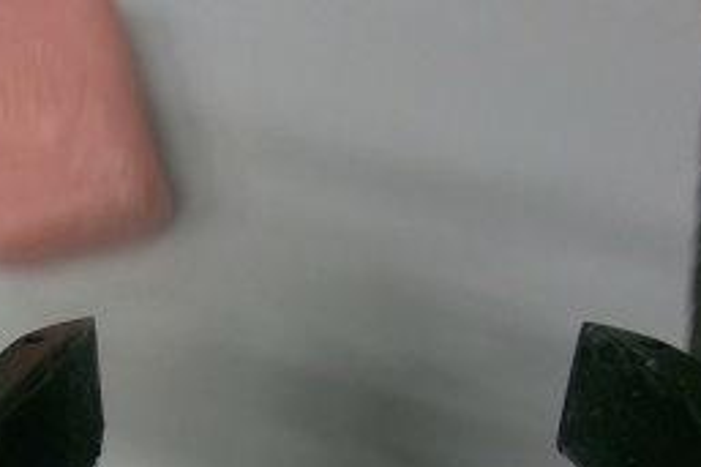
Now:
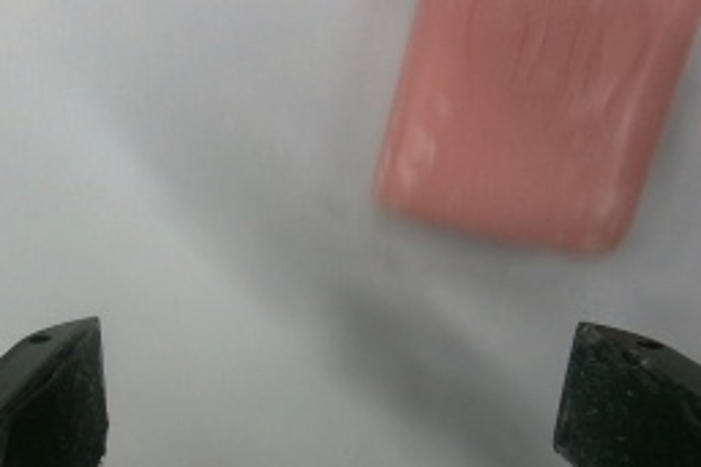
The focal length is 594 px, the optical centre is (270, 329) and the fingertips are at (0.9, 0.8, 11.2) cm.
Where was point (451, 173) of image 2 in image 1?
out of view
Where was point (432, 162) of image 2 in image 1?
out of view
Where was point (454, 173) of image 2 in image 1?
out of view
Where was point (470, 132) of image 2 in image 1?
out of view
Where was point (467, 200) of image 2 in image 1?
[16, 204]
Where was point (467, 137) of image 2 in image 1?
out of view
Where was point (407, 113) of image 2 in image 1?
out of view
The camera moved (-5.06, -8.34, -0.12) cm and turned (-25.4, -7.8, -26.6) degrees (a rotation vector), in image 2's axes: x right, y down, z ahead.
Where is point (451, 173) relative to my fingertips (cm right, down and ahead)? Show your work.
Same point in image 1: out of view, so can't triangulate
Depth ~ 12.0 cm
Right of the camera = (x - centre x) * depth / focal length = (451 - 270) * 12.0 / 594 = 3.7 cm
Down from the camera = (y - centre y) * depth / focal length = (173 - 329) * 12.0 / 594 = -3.2 cm
From the fingertips = (right, down, depth) - fingertips = (3.7, -3.2, 12.0) - (0.9, 0.8, 11.2) = (2.8, -4.0, 0.8) cm
If I closed now, would that point be between the fingertips? no
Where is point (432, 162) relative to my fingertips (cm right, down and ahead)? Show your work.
Same point in image 1: out of view, so can't triangulate
Depth ~ 12.0 cm
Right of the camera = (x - centre x) * depth / focal length = (432 - 270) * 12.0 / 594 = 3.3 cm
Down from the camera = (y - centre y) * depth / focal length = (162 - 329) * 12.0 / 594 = -3.4 cm
From the fingertips = (right, down, depth) - fingertips = (3.3, -3.4, 12.0) - (0.9, 0.8, 11.2) = (2.4, -4.2, 0.8) cm
If I closed now, would that point be between the fingertips? no
